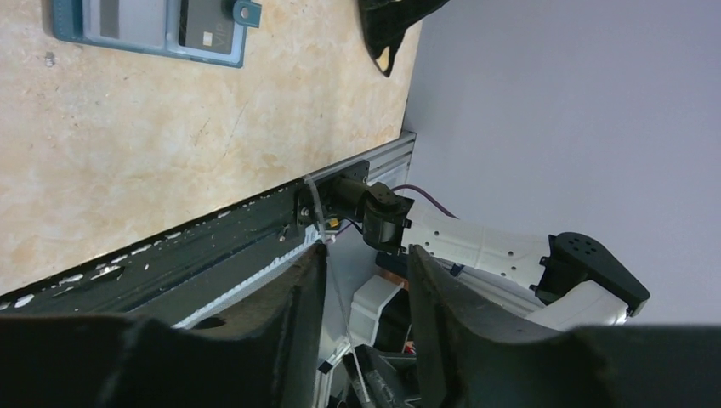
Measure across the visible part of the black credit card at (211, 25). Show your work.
Physical span: about 4.9 cm
Edges: (180, 24), (234, 27)
Span in the image = sqrt((234 - 180)^2 + (27 - 24)^2) = 54 px
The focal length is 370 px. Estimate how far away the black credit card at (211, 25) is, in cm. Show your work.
Distance = focal length * physical span / span in the image = 370 * 4.9 / 54 = 33.6 cm
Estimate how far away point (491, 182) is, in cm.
79.3
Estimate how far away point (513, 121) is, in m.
0.727
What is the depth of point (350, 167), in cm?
63.3
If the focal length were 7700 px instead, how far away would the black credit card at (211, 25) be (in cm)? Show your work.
Distance = focal length * physical span / span in the image = 7700 * 4.9 / 54 = 698.7 cm
